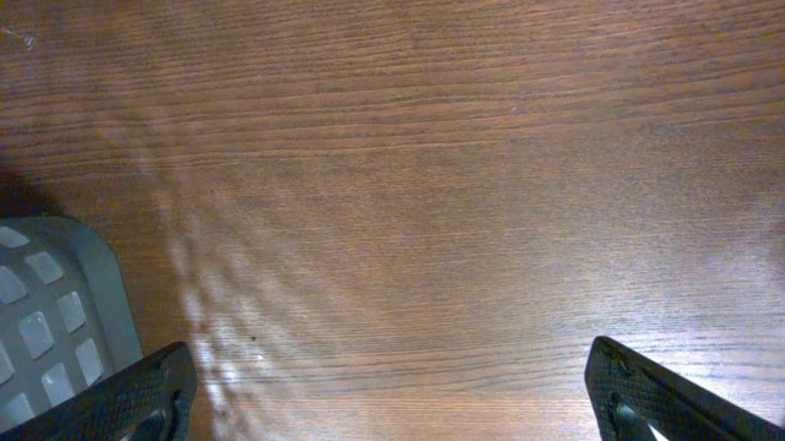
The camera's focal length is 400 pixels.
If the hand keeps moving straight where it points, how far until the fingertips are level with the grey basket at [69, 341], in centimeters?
Something like 9.7cm.
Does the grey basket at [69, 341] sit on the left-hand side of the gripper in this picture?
Yes.
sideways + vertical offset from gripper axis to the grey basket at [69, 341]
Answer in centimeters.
You'd move 18.2cm to the left and 8.6cm down.
